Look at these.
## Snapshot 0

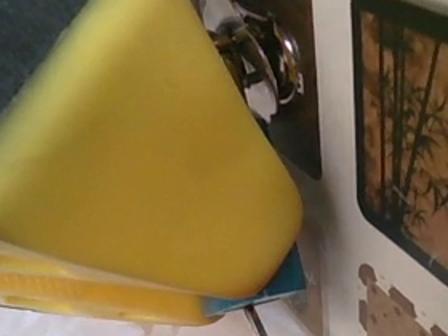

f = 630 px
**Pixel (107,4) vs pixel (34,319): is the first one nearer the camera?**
yes

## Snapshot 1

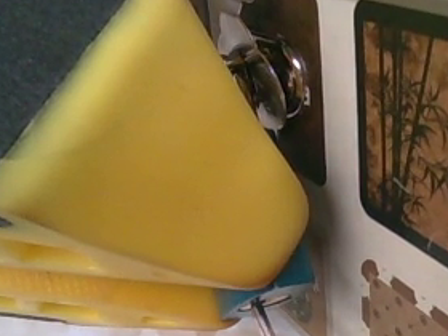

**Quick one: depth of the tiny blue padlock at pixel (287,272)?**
3.5 in from the camera.

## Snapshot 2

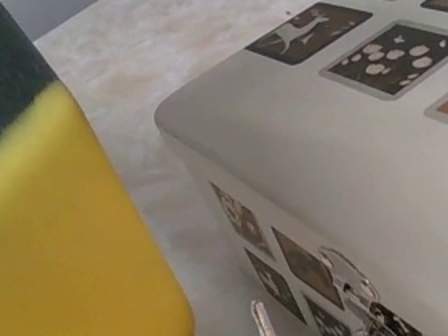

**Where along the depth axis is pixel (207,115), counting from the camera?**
That's 8.7 in.

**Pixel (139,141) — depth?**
It's roughly 16.4 in from the lens.

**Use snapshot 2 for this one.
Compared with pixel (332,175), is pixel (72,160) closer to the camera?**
yes

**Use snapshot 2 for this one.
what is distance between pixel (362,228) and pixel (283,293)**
About 3.7 in apart.

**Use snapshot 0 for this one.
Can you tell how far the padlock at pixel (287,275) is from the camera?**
3.3 in, roughly.

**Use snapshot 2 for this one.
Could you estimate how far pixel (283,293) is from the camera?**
9.1 in or so.

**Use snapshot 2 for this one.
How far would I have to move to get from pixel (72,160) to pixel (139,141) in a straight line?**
Just about 13.5 in.

